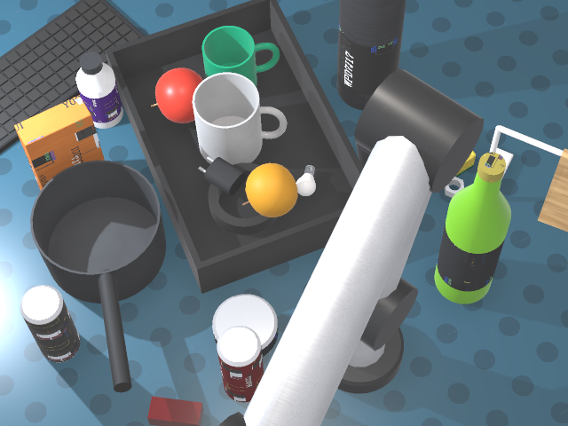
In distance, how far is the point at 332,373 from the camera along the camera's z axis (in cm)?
108.5

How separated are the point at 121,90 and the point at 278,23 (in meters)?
0.253

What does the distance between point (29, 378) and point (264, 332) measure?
0.313m

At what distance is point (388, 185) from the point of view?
3.727 feet

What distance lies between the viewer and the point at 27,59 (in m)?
1.771

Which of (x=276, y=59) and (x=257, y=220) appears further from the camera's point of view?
(x=276, y=59)

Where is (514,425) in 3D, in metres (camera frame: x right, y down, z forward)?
(0.291, 0.269, 1.505)

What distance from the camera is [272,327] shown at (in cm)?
153.7

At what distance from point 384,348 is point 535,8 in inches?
24.61

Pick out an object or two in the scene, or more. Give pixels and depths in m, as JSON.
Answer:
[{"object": "block", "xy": [175, 412], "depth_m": 1.496}, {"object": "can", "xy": [50, 323], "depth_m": 1.448}]

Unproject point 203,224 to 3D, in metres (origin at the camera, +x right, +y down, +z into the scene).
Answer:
(-0.111, 0.015, 1.649)

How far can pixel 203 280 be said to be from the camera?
156.8 cm

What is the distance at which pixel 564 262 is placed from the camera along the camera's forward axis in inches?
63.49

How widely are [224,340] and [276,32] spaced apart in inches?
21.85

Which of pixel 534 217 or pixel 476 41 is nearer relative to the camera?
pixel 534 217

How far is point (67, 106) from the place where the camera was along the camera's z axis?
1545mm

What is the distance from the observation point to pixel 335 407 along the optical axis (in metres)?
1.521
